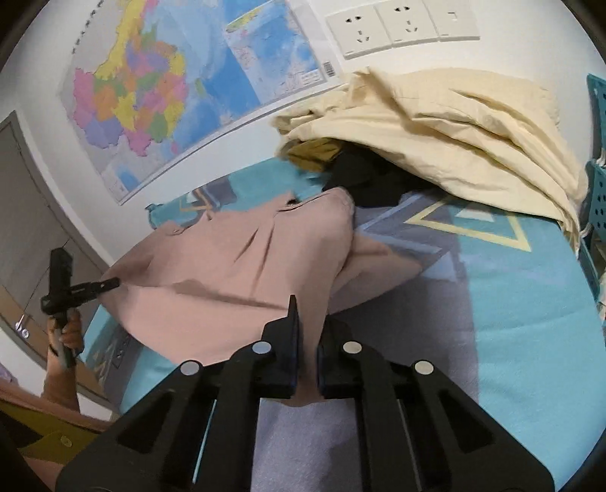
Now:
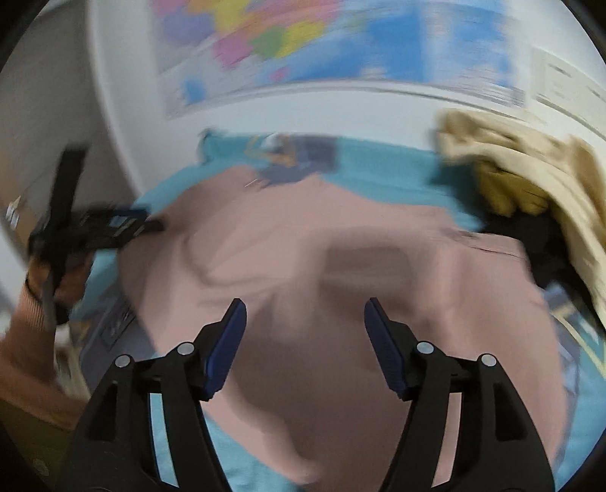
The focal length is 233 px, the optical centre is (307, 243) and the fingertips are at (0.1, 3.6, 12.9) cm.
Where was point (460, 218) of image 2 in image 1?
[309, 191]
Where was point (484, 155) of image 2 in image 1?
[290, 140]
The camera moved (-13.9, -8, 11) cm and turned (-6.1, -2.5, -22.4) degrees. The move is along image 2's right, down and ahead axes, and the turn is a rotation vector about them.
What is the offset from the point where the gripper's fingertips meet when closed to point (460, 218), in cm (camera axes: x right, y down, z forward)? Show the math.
Match in image 1: (309, 191)
Lens distortion: too large to triangulate
Estimated depth ≈ 26.6 cm
Right of the camera ≈ 20.8 cm
Down from the camera ≈ -3.4 cm
From the fingertips = (right, down, depth) − fingertips = (20.8, -3.4, 26.6) − (0.1, 3.6, 12.9) = (20.7, -7.0, 13.7) cm
Would closing now pinch that exact spot? no
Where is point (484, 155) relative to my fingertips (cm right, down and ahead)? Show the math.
Match in image 1: (290, 140)
Lens distortion: too large to triangulate
Estimated depth ≈ 19.3 cm
Right of the camera ≈ 20.2 cm
Down from the camera ≈ -10.0 cm
From the fingertips = (right, down, depth) − fingertips = (20.2, -10.0, 19.3) − (0.1, 3.6, 12.9) = (20.1, -13.6, 6.4) cm
Would closing now pinch that exact spot? no
